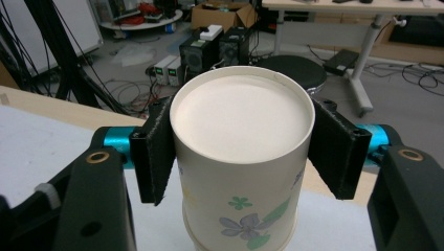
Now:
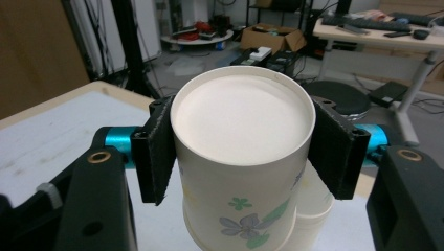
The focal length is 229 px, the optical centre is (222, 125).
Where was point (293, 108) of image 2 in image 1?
moved
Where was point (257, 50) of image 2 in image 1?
[207, 29]
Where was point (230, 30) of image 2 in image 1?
[179, 10]
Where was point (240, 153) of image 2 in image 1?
moved
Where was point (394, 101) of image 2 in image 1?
[347, 69]
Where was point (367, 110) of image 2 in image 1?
[323, 81]
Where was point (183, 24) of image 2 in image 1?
[125, 7]
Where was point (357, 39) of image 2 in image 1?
[307, 7]
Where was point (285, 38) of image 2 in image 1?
[236, 14]
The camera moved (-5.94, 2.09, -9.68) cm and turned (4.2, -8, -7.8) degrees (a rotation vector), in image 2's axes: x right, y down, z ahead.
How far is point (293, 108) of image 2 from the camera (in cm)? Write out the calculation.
Same point in image 1: it moved, so can't triangulate
Depth by eye ≈ 9.7 cm
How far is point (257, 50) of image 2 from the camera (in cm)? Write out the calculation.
Same point in image 1: (207, 29)
Lens distortion: small
With the camera's turn undone = (207, 29) rotated by (-4.2, 8, 7.8) degrees = (251, 49)
Parallax in x = 251 - 257 = -6 px, too small to triangulate
Depth by eye ≈ 166.8 cm
